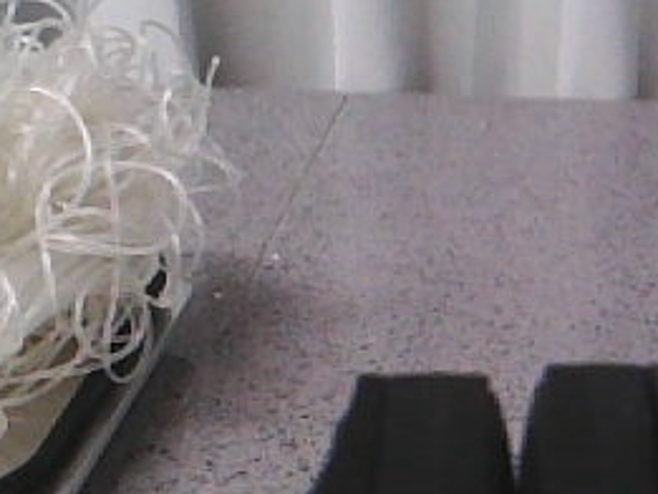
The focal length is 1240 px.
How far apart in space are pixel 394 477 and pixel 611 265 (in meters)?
0.45

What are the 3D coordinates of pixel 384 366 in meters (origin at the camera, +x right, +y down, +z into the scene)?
(0.021, 0.044, 0.469)

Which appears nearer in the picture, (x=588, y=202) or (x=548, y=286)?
(x=548, y=286)

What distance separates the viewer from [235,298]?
518 mm

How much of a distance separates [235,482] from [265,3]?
397mm

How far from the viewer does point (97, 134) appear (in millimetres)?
410

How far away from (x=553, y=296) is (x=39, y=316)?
8.29 inches

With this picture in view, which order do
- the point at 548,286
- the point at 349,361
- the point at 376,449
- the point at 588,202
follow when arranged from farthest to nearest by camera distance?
1. the point at 588,202
2. the point at 548,286
3. the point at 349,361
4. the point at 376,449

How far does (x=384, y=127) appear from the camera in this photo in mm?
668

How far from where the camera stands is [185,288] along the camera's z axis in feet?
1.57

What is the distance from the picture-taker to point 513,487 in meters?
0.10

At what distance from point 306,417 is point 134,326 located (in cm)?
6.6

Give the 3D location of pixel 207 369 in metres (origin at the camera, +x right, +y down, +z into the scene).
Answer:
(-0.044, 0.044, 0.474)

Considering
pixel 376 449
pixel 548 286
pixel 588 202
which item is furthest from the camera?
pixel 588 202

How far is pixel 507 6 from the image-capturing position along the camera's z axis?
27.67 inches

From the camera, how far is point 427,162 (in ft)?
2.06

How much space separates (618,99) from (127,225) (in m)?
0.37

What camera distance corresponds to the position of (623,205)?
1.879 feet

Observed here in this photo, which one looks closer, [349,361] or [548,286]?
[349,361]

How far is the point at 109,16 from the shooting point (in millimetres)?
742

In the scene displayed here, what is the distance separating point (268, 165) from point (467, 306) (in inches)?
6.63

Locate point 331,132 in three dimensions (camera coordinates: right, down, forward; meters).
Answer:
(0.001, -0.061, 0.667)

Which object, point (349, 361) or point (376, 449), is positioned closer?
point (376, 449)
